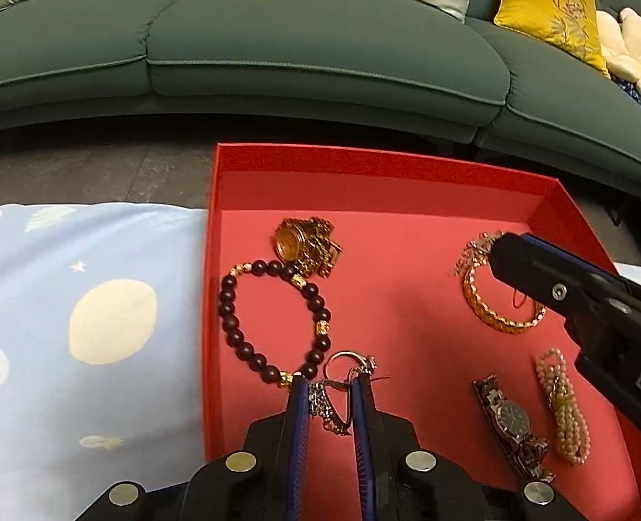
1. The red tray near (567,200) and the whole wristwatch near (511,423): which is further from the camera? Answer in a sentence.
Of the red tray near (567,200) and the whole wristwatch near (511,423), the one farther from the camera is the red tray.
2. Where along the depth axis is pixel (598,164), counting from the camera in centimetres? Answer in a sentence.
The image puts pixel (598,164) at a depth of 76.3 centimetres.
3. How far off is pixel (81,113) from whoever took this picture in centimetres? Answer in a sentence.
Pixel (81,113) lies at roughly 64.9 centimetres from the camera.
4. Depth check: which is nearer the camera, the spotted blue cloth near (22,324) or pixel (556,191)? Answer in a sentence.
Comparing the spotted blue cloth near (22,324) and pixel (556,191), the smaller distance from the camera belongs to the spotted blue cloth near (22,324).
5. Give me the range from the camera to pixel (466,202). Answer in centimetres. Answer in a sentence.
From the viewpoint of this photo, pixel (466,202) is 25.2 centimetres away.
